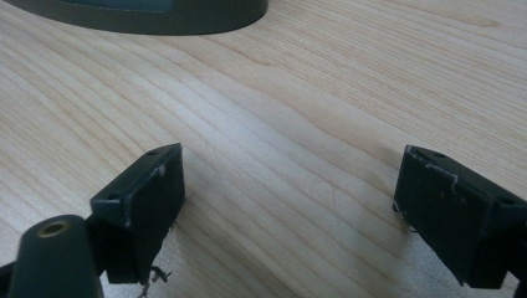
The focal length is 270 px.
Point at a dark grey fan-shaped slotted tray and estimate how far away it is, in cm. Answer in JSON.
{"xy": [155, 15], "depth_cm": 18.1}
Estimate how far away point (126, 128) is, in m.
0.156
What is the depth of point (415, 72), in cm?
17.7
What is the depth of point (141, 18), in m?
0.184
